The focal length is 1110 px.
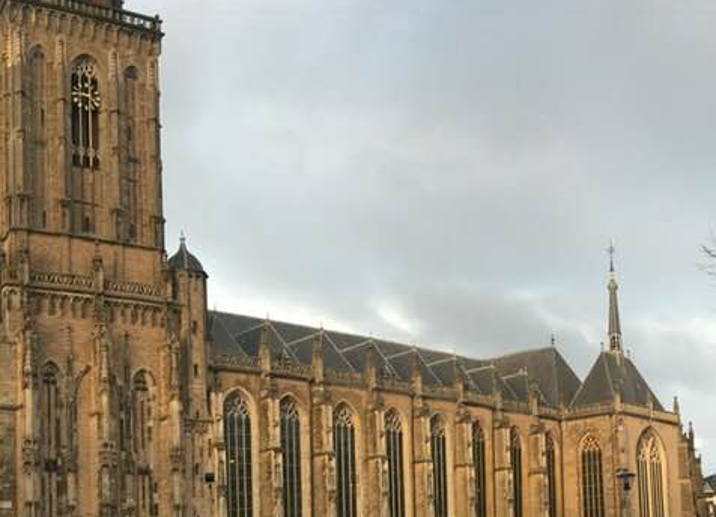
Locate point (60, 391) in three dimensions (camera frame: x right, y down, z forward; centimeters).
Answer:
(-1507, 673, 5494)

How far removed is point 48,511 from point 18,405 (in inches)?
216

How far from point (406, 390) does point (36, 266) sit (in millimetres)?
31871

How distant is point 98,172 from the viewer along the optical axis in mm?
61109

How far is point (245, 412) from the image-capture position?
68.3m

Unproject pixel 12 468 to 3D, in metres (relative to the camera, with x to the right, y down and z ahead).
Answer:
(-16.90, 10.28, 52.53)

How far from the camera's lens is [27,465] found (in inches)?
2036

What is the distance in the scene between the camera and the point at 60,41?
60.6m

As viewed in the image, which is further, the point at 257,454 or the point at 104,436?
the point at 257,454

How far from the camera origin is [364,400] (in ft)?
249

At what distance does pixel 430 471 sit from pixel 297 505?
1297cm

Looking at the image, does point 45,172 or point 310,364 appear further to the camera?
point 310,364

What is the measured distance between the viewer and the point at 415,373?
80559mm

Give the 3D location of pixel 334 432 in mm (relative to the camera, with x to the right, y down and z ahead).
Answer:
(-1544, 11513, 73475)

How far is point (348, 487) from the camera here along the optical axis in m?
73.0

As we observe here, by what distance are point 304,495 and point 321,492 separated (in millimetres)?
1236

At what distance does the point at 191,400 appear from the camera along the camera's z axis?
6055 cm

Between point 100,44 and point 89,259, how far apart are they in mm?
12657

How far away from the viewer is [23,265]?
5526 centimetres

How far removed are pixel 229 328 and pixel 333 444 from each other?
10197 mm

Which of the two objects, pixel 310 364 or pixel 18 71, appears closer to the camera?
pixel 18 71
